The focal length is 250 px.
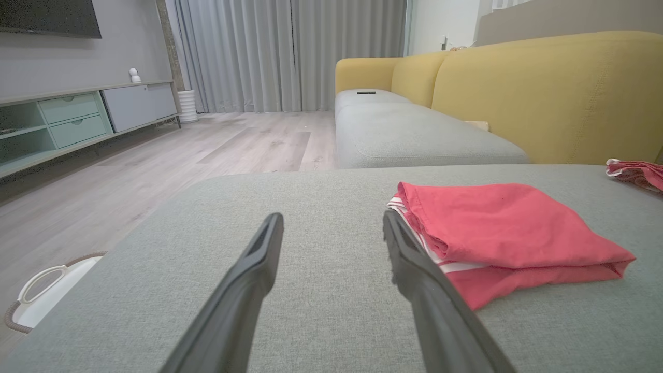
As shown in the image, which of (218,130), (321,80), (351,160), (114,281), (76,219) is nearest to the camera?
(114,281)

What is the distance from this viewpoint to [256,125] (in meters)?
2.902

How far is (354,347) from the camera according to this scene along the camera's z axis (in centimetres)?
20.3

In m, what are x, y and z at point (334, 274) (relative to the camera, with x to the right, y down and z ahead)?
(0.004, 0.080, 0.262)

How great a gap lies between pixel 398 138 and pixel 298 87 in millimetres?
3262

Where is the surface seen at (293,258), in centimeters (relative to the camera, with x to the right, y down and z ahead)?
(-4.3, 6.9, 28.5)

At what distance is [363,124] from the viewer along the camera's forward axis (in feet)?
3.449

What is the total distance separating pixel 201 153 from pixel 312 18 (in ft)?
8.362

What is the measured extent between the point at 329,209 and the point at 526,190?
0.276 meters

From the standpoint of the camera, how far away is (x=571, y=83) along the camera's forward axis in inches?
26.13

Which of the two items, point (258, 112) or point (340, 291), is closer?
point (340, 291)

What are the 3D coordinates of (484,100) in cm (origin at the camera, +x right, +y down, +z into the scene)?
(66.2, -41.8, 107.5)

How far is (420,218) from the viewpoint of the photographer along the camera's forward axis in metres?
0.293

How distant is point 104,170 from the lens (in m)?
1.638

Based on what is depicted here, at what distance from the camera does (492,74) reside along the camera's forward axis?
1017mm

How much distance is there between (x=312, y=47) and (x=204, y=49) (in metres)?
1.496

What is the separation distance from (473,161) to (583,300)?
1.905 ft

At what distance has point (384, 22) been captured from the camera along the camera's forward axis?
3334mm

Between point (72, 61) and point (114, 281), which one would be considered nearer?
point (114, 281)

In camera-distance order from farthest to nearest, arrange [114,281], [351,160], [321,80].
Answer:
[321,80] → [351,160] → [114,281]

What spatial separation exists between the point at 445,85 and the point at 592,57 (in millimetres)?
900

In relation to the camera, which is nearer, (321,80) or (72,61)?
(72,61)

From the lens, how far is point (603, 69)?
0.596 m
